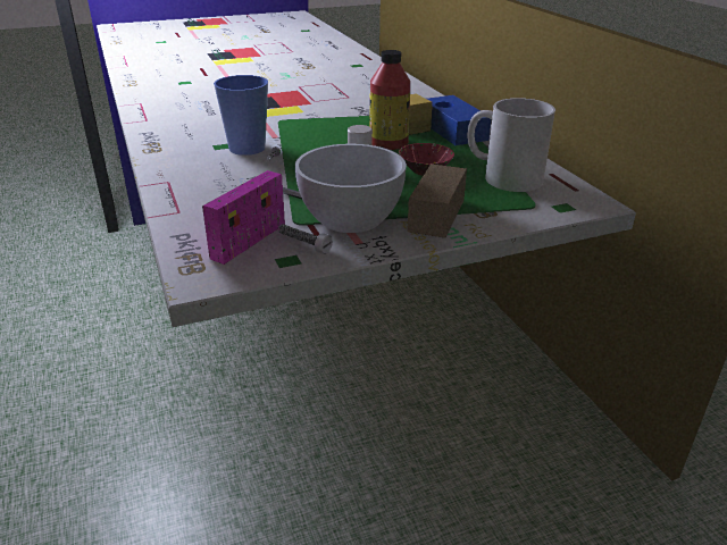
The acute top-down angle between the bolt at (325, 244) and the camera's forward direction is 56°.
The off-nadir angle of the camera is 58°.
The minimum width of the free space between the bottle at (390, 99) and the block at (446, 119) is 6.2 cm.
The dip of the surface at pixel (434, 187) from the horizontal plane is 0°.
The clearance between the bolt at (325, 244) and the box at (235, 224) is 1.5 cm.
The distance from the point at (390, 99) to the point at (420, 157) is 10.0 cm.
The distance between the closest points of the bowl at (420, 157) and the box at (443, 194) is 4.5 cm.
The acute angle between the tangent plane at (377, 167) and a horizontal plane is 79°.
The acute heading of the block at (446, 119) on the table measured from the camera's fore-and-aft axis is 23°.
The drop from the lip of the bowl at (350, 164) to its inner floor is 7.0 cm.
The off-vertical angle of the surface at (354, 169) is 16°.
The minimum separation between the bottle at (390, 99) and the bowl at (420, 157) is 5.0 cm.
